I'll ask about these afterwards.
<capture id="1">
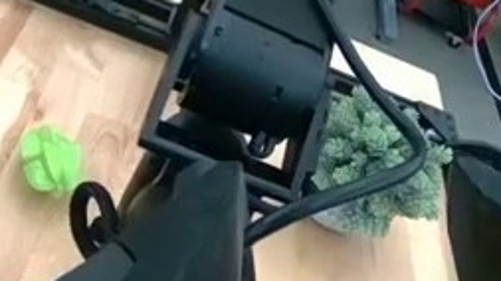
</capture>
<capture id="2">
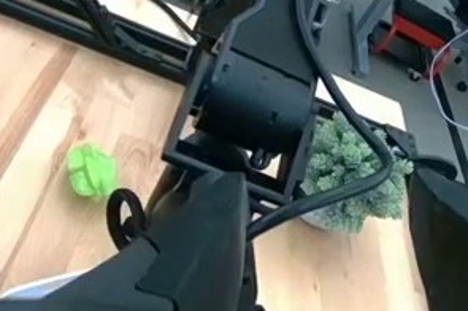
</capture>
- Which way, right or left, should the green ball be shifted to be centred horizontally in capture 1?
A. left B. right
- B
